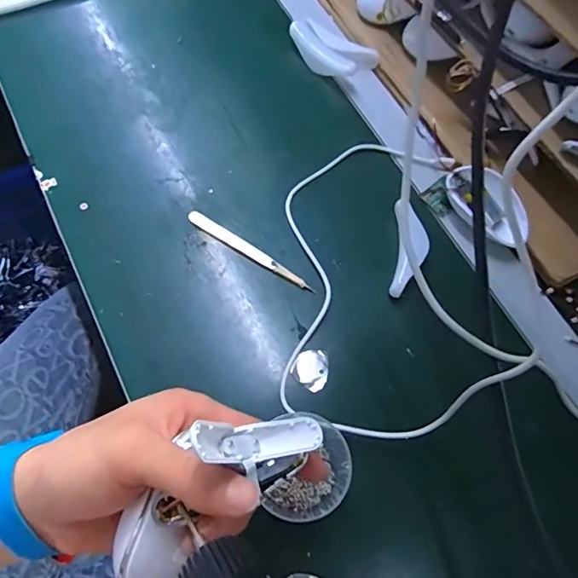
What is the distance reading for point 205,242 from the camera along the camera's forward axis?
1.363ft

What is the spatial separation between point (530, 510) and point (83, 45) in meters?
0.581

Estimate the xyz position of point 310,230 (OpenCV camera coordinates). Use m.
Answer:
(0.019, -0.051, 0.424)

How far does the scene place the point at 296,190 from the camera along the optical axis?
0.440 metres

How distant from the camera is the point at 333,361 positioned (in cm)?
39.5

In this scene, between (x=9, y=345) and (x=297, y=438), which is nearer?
(x=297, y=438)

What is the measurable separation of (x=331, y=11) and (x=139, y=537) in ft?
1.760

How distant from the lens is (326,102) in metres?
0.475

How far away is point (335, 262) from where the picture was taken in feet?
1.357

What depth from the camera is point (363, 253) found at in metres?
0.411

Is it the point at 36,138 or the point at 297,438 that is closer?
the point at 297,438

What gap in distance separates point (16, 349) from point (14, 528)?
0.371 metres

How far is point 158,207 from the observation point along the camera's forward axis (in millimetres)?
429

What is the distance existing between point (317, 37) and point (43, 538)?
0.474m

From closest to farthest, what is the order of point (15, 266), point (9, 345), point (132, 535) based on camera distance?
point (132, 535), point (9, 345), point (15, 266)

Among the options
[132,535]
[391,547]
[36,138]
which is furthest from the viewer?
[36,138]

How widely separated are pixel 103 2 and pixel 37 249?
26.05 inches

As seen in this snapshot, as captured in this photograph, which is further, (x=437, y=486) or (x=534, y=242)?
(x=534, y=242)

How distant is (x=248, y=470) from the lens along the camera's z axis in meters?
0.231

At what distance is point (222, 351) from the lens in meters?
0.384

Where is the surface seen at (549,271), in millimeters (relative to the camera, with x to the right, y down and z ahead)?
(220, -15, 411)

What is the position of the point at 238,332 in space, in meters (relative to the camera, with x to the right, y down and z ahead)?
(-0.041, 0.034, 0.388)

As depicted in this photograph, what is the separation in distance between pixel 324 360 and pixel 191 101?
28.5 centimetres
